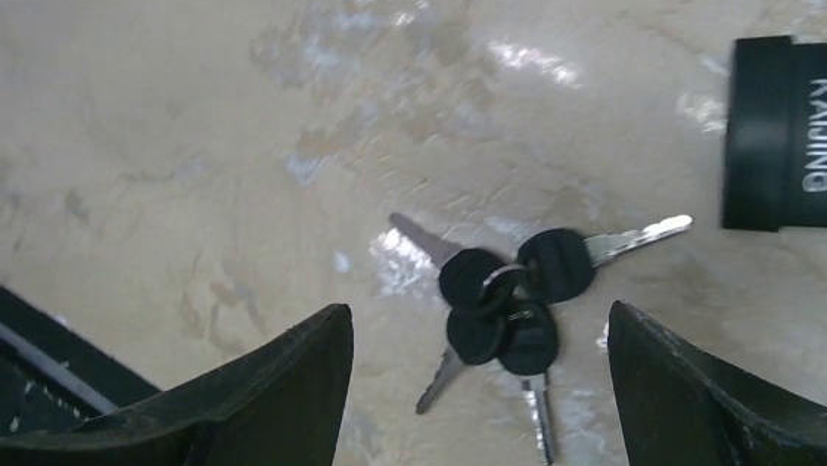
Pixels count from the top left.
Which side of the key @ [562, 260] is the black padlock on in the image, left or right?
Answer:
Right.
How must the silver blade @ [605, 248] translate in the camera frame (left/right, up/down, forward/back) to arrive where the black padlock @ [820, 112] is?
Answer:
Right 5.0 centimeters; up 3.8 centimeters; back 5.1 centimeters.
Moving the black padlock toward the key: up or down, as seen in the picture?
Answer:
Down.
